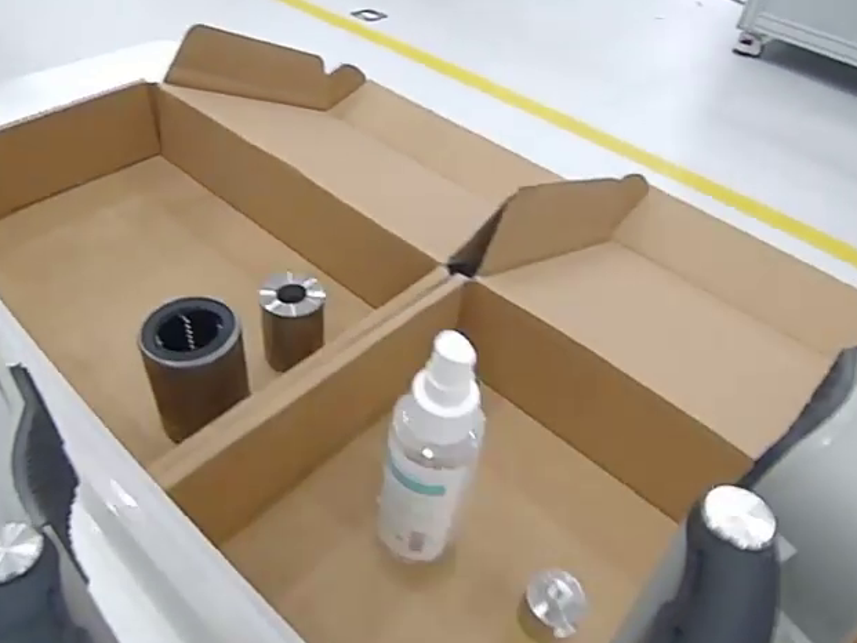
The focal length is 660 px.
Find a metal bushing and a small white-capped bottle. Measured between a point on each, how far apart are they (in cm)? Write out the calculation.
Metal bushing: pixel (195, 358), depth ~ 32.1 cm
Small white-capped bottle: pixel (434, 433), depth ~ 25.9 cm
Offset across the image ~ 11.5 cm
Depth offset = 32.1 - 25.9 = 6.2 cm
Total distance = sqrt(offset across the image**2 + depth offset**2) = sqrt(11.5**2 + 6.2**2) = 13.1 cm
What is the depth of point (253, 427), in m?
0.302
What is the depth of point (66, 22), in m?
2.256
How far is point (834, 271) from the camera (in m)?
1.557
